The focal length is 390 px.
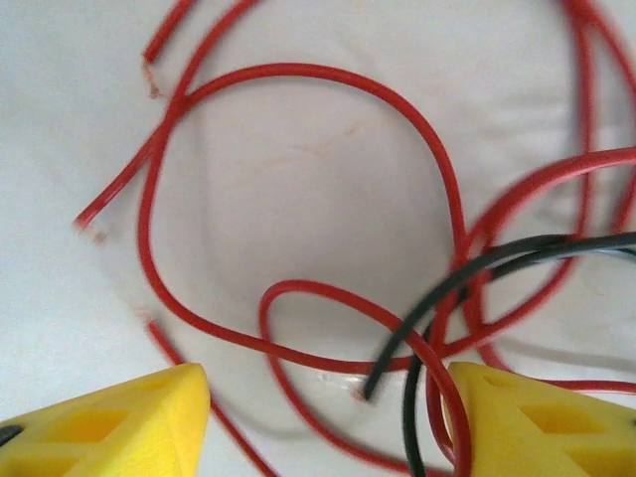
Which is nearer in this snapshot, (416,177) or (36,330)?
(416,177)

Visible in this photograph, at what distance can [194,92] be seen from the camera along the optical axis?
10.8cm

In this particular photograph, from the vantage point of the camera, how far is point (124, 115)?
0.368 ft

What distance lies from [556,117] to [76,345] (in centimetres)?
15.9

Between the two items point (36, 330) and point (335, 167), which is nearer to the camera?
point (335, 167)

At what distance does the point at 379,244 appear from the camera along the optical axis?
111 mm

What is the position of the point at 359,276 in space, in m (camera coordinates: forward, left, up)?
(0.113, -0.012, -0.011)

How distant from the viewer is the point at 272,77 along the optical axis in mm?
106

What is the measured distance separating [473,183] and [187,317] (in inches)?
3.62

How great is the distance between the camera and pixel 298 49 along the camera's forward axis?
0.104 meters

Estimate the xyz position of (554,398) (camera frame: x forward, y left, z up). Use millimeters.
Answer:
(71, -43, -30)

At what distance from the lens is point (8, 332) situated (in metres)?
0.130

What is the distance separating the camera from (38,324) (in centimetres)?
12.8

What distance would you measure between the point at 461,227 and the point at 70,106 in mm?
117

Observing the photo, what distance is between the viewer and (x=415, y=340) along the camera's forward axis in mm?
102

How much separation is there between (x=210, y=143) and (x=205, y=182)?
11 mm

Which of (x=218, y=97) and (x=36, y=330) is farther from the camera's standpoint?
(x=36, y=330)
